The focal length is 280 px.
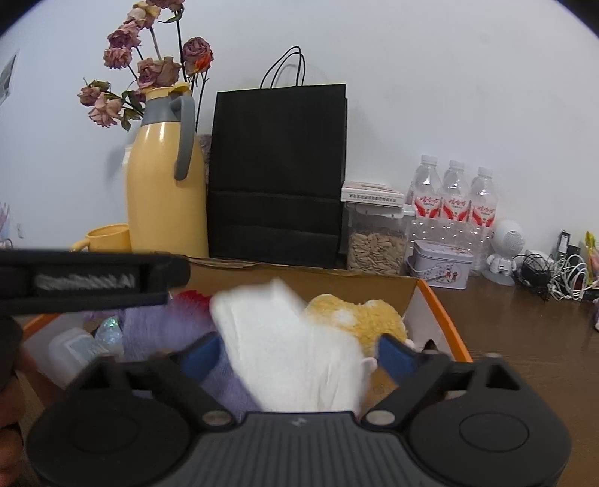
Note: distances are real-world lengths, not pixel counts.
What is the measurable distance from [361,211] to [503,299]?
309 mm

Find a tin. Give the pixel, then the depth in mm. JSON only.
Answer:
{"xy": [439, 268], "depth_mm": 430}

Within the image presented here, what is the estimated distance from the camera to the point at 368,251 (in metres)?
0.457

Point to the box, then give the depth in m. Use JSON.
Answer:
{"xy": [374, 281], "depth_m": 0.289}

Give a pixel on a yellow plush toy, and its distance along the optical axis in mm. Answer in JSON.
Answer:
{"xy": [359, 318], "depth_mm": 234}

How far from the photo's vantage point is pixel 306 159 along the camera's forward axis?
17.40 inches

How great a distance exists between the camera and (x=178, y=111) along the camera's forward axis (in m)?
0.348

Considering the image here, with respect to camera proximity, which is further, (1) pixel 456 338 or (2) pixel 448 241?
(2) pixel 448 241

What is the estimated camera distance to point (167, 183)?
0.362 metres

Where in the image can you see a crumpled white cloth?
[296,348]

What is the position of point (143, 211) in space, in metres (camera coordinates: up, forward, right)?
(0.091, 0.372, -0.240)

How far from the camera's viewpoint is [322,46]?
0.448 meters

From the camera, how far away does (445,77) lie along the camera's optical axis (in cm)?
41.7

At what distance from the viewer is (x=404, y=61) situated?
425 millimetres

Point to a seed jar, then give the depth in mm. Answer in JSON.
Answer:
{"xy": [376, 240], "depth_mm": 446}

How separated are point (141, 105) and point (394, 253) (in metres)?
0.601

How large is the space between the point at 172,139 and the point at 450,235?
51.8 centimetres

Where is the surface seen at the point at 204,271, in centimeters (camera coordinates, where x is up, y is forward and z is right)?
(-0.1, 31.9, -11.4)

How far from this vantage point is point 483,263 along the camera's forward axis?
49.6 centimetres

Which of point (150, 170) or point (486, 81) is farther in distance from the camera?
point (486, 81)

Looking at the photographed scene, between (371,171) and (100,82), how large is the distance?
66.1 cm

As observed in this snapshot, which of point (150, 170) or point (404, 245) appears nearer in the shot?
point (150, 170)
